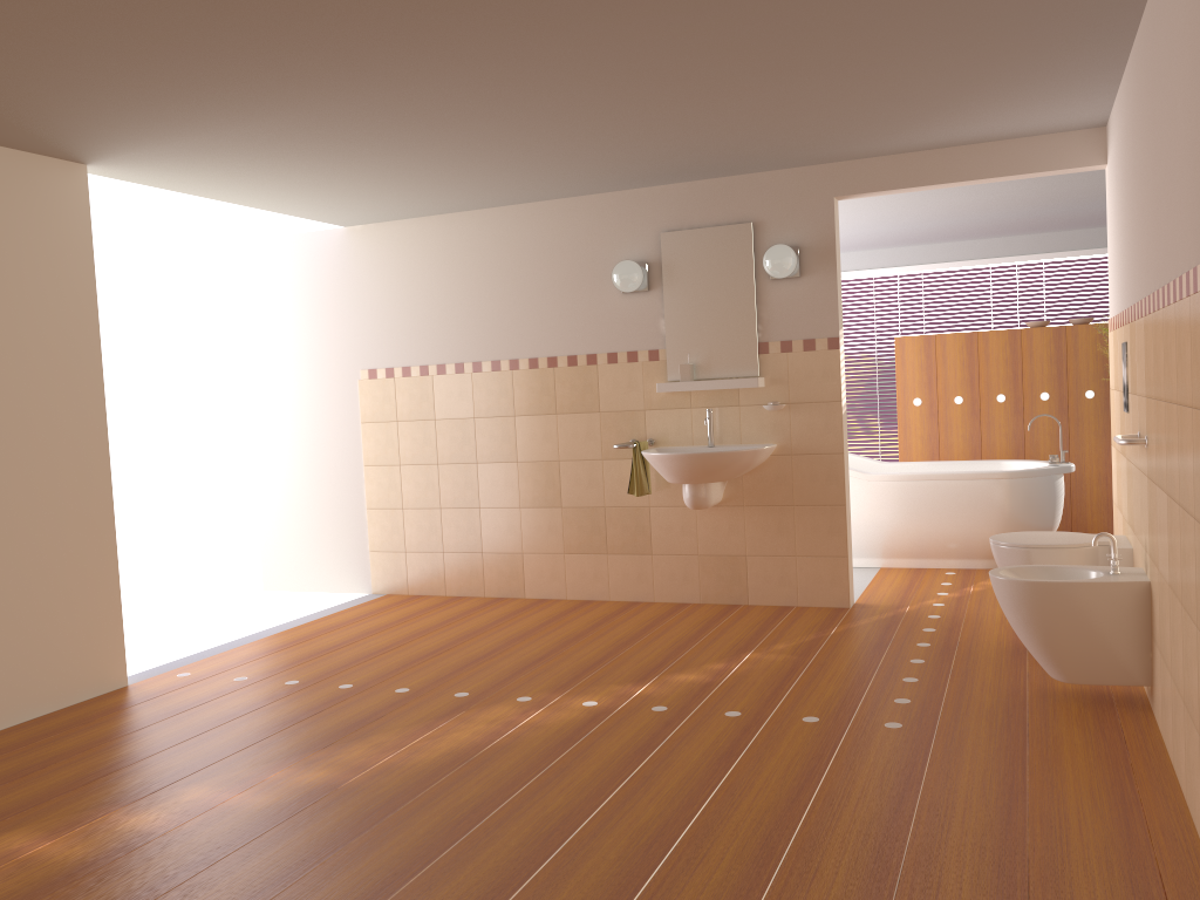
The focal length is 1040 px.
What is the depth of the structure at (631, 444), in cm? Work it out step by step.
Edges: (613, 444), (655, 444)
Real size ≈ 22.4 cm
Apparent size = 655 − 613 = 42 px
Depth = focal length × real size / apparent size = 1040 × 22.4 / 42 = 554.7 cm
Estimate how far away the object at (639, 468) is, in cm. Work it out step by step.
Edges: (640, 441), (634, 496)
Real size ≈ 29.3 cm
Apparent size = √((640 − 634)² + (496 − 441)²) = 55 px
Depth = focal length × real size / apparent size = 1040 × 29.3 / 55 = 554.0 cm
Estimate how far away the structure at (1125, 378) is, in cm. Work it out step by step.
Edges: (1124, 342), (1126, 412)
Real size ≈ 27.9 cm
Apparent size = √((1126 − 1124)² + (412 − 342)²) = 70 px
Depth = focal length × real size / apparent size = 1040 × 27.9 / 70 = 414.5 cm
